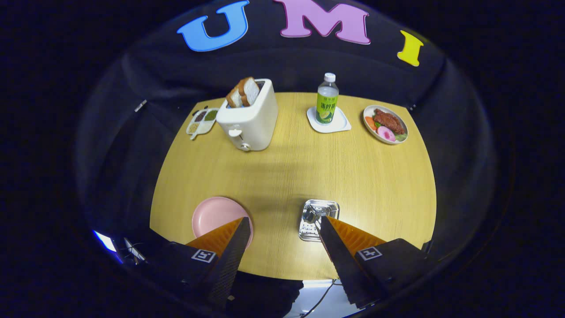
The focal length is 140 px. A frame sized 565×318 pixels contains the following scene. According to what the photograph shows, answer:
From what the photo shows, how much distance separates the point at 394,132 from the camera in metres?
0.41

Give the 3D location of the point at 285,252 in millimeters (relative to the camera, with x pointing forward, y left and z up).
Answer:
(305, 2, -255)

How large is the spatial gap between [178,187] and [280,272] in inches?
18.95

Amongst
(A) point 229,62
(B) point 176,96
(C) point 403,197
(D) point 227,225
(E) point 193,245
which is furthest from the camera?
(B) point 176,96

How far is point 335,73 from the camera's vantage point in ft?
1.60

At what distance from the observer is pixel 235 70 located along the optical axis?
501 millimetres

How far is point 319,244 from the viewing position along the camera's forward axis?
0.991 feet

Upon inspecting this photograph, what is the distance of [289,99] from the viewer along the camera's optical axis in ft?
1.99

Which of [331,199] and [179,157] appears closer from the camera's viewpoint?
[331,199]

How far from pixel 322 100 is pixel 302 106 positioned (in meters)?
0.20

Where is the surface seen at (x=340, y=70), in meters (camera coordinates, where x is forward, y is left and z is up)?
(0.463, -0.233, 0.471)

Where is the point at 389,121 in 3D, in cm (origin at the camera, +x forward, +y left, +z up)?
(41.8, -38.4, 18.5)

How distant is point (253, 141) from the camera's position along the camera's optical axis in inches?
15.64

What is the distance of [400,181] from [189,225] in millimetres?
695

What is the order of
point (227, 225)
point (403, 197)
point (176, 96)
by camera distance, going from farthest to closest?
point (176, 96)
point (403, 197)
point (227, 225)

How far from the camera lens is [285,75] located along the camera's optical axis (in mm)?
535

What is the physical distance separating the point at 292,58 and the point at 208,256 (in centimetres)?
68.4

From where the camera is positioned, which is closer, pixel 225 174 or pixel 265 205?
pixel 265 205

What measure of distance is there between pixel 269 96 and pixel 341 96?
0.38 meters

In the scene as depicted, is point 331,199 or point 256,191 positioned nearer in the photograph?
point 331,199

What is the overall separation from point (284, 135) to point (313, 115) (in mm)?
144

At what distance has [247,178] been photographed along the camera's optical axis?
422mm

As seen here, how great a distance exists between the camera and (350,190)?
35.8 cm
